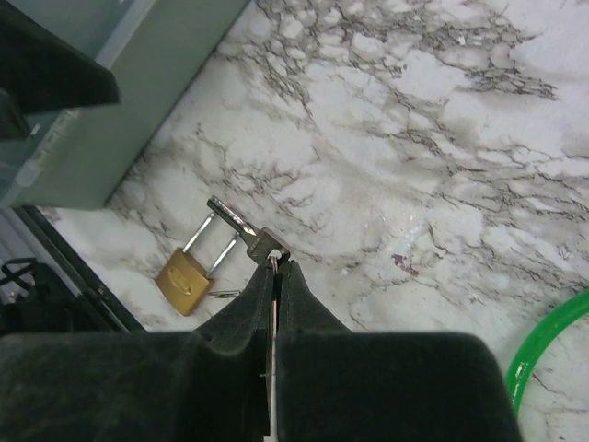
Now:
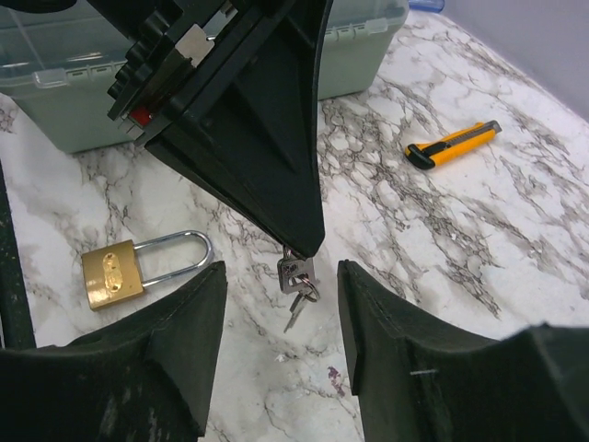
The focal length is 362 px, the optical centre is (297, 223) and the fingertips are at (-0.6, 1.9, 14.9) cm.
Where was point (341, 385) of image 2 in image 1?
[411, 265]
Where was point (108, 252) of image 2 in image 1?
[168, 268]
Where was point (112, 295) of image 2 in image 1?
[191, 297]
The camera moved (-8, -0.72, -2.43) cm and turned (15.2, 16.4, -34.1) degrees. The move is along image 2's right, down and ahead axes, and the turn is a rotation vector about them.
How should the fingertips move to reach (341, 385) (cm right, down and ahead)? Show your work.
Match in image 1: (411, 265)
Lens distortion: small
Without the rotation = (411, 265) rotated by (-15.2, -16.4, 34.1) degrees = (240, 390)
Parallax in x = 240 - 341 = -101 px
Pixels from centre = 240 - 297 = -57 px
Depth = (focal length * move right - pixels from centre * move ahead) / parallax = (362 * (-8) - (-57) * (-2.43)) / (-101) = (-2896 - 138.51) / (-101) = -3034.51 / (-101) = 30.0 cm
Right of the camera = (x - centre x) * depth / focal length = (341 - 297) * 30.0 / 362 = 3.6 cm
Down from the camera = (y - centre y) * depth / focal length = (385 - 223) * 30.0 / 362 = 13.4 cm
Offset = (right, down, depth) - fingertips = (3.6, 13.4, 30.0) - (-0.6, 1.9, 14.9) = (4.2, 11.5, 15.1) cm
Would the fingertips close on that exact spot? no
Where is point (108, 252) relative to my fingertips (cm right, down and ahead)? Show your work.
Match in image 1: (168, 268)
Lens distortion: small
Without the rotation = (168, 268) rotated by (-15.2, -16.4, 34.1) degrees = (-5, 246)
Parallax in x = -5 - 108 = -113 px
Pixels from centre = -5 - 297 = -302 px
Depth = (focal length * move right - pixels from centre * move ahead) / parallax = (362 * (-8) - (-302) * (-2.43)) / (-113) = (-2896 - 733.86) / (-113) = -3629.86 / (-113) = 32.1 cm
Right of the camera = (x - centre x) * depth / focal length = (108 - 297) * 32.1 / 362 = -16.8 cm
Down from the camera = (y - centre y) * depth / focal length = (252 - 223) * 32.1 / 362 = 2.6 cm
Offset = (right, down, depth) - fingertips = (-16.8, 2.6, 32.1) - (-0.6, 1.9, 14.9) = (-16.2, 0.7, 17.2) cm
Would the fingertips close on that exact spot? no
